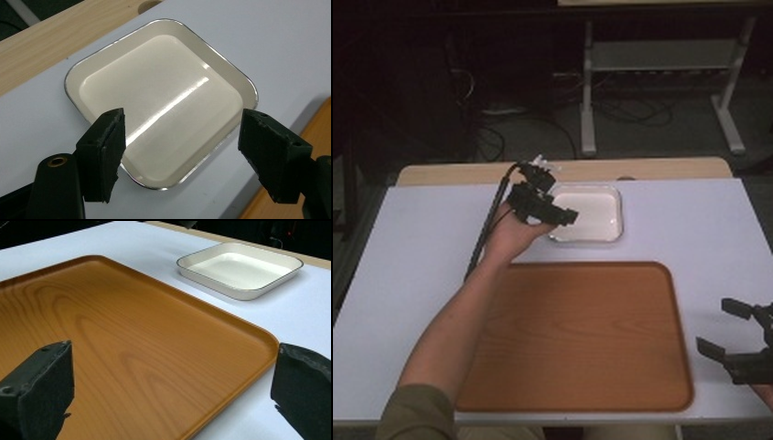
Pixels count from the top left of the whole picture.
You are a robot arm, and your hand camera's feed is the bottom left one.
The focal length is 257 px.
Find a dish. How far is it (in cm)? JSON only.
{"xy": [239, 267], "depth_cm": 41.2}
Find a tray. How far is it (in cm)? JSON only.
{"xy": [92, 347], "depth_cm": 27.8}
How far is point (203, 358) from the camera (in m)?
0.252
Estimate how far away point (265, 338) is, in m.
0.259
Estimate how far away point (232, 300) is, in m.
0.340
